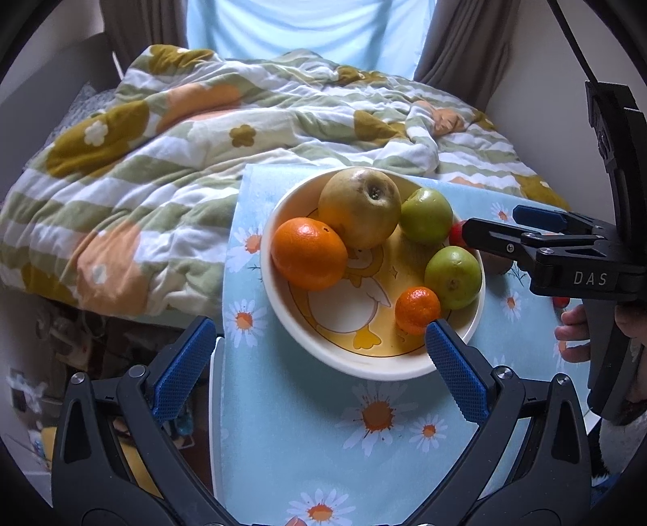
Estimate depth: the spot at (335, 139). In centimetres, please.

I'd estimate 61.8 centimeters.

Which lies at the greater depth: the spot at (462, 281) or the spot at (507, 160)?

The spot at (507, 160), it's more distant.

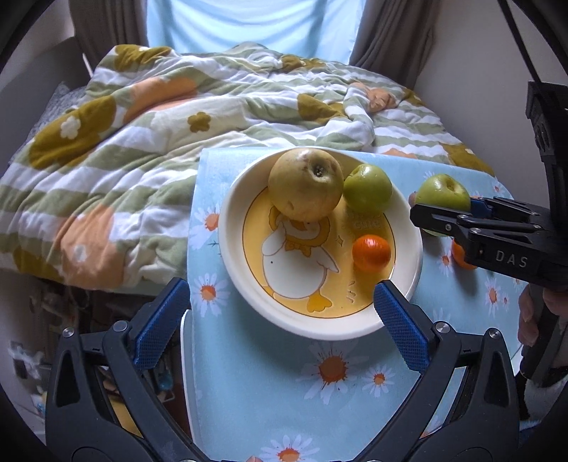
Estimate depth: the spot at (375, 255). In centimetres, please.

I'd estimate 17.4 centimeters.

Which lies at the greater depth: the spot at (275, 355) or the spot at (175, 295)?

The spot at (275, 355), it's more distant.

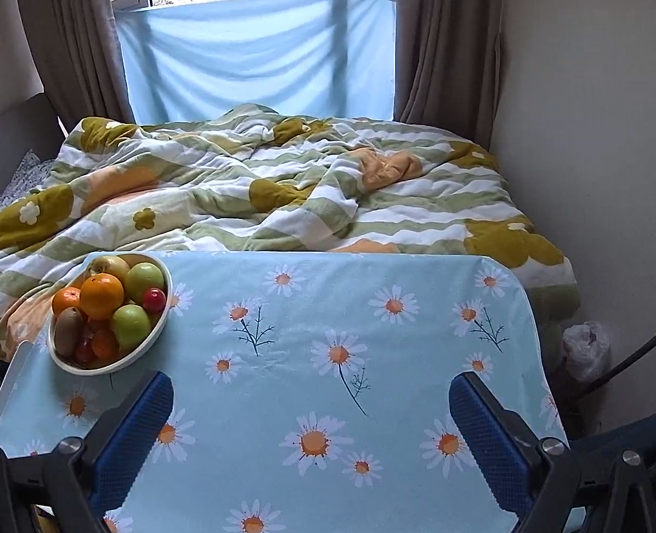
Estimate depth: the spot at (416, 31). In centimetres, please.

I'd estimate 106.4 centimeters.

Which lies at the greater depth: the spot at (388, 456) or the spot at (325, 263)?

The spot at (325, 263), it's more distant.

